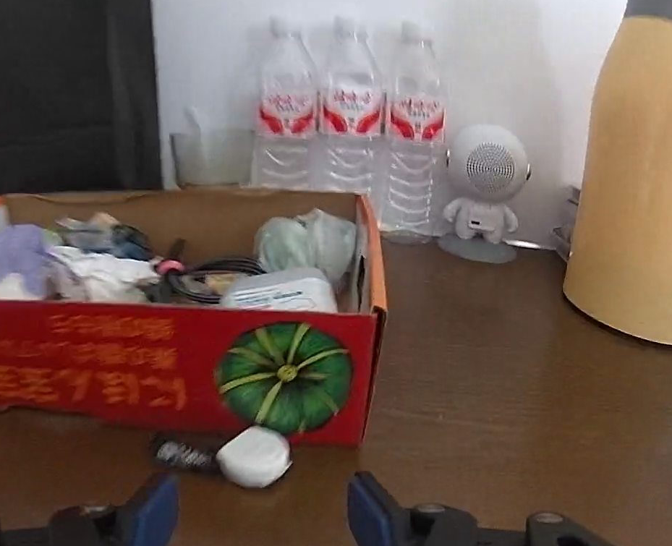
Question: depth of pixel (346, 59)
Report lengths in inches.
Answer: Roughly 19.5 inches

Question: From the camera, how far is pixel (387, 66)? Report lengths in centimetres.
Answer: Roughly 50.0 centimetres

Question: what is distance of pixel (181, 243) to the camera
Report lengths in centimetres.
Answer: Roughly 42.6 centimetres

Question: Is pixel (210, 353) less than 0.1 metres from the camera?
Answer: No

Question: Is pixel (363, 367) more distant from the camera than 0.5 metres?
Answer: No

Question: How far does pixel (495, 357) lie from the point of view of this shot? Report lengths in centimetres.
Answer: Roughly 33.5 centimetres

